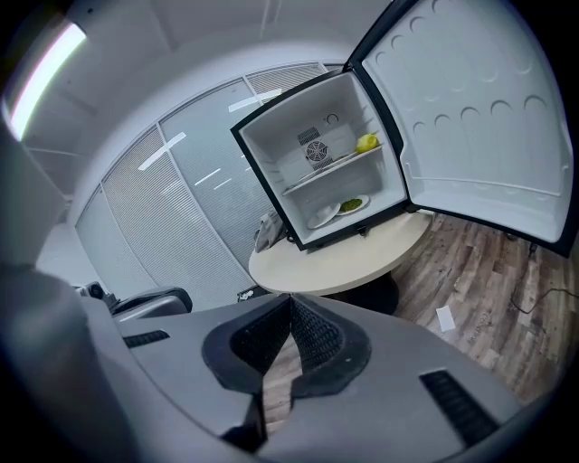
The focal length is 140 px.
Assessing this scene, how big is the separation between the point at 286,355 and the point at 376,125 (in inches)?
55.57

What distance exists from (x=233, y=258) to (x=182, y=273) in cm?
74.1

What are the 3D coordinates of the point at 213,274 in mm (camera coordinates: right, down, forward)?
(-920, 544, 1449)

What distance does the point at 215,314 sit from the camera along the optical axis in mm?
65

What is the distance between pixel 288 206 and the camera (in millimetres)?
462

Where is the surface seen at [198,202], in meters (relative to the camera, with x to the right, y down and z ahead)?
(-0.989, -0.285, 1.293)

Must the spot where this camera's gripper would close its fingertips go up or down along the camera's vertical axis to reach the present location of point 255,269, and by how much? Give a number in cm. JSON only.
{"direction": "down", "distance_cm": 13.6}

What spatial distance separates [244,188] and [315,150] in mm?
1013

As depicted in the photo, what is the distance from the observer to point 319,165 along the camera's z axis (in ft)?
1.78

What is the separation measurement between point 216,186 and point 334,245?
1346 millimetres

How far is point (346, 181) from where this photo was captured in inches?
21.91

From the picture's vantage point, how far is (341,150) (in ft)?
1.66

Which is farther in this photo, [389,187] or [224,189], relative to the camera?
[224,189]

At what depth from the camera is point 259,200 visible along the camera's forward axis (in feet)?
4.56

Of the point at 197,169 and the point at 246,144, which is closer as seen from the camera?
the point at 246,144

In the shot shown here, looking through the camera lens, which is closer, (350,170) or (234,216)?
(350,170)

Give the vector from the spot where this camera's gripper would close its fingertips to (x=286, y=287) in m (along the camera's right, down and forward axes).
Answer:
(-0.006, 0.120, 0.278)

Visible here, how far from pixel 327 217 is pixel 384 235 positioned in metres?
0.20

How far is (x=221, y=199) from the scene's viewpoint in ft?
4.36

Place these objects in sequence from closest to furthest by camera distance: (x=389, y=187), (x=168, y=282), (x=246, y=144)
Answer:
(x=246, y=144) < (x=389, y=187) < (x=168, y=282)

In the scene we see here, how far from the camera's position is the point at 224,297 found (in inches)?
60.11

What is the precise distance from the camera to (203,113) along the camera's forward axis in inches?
43.55

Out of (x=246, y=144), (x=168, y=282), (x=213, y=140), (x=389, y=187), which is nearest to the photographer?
(x=246, y=144)

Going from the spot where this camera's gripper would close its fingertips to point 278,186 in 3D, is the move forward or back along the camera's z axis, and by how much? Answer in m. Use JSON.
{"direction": "forward", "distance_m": 0.344}

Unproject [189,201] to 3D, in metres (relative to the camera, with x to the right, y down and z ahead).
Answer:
(-1.083, -0.294, 1.255)

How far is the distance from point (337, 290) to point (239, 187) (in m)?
1.34

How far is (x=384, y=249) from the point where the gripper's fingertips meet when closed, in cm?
32.3
